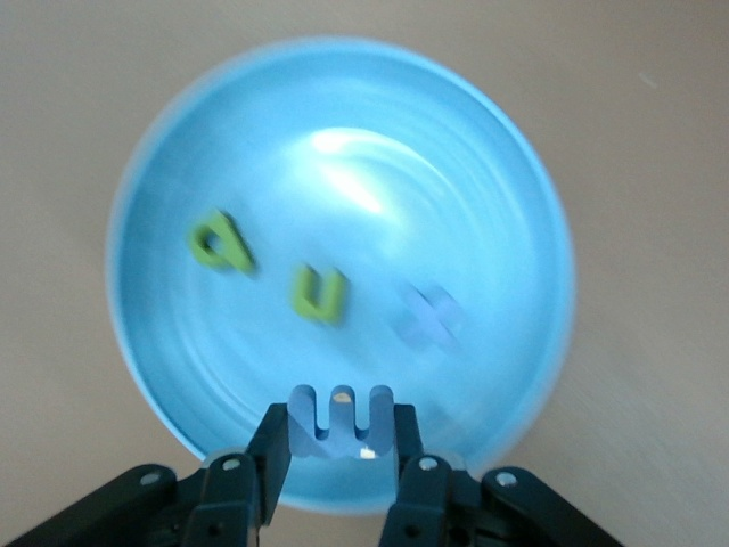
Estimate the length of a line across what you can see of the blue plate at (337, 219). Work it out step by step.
Real size: about 19.9 cm
Opposite edges: (123, 352), (555, 194)
Apparent size = sqrt((555 - 123)^2 + (352 - 194)^2) = 460 px
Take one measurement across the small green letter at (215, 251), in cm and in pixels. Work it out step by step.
Real size: about 2.4 cm
Opposite edges: (198, 261), (240, 237)
Apparent size = sqrt((240 - 198)^2 + (261 - 237)^2) = 48 px
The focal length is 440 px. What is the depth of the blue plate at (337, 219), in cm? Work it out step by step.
Distance from the camera = focal length * real size / apparent size = 440 * 19.9 / 460 = 19.0 cm
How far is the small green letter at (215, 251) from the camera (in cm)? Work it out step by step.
Distance from the camera = focal length * real size / apparent size = 440 * 2.4 / 48 = 22.0 cm
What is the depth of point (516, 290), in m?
0.189
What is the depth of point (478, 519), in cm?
10.5
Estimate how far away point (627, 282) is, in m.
0.195
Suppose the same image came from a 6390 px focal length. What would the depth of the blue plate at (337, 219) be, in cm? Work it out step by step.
Distance from the camera = focal length * real size / apparent size = 6390 * 19.9 / 460 = 276.4 cm
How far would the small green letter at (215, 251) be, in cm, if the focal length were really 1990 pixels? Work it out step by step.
Distance from the camera = focal length * real size / apparent size = 1990 * 2.4 / 48 = 99.5 cm
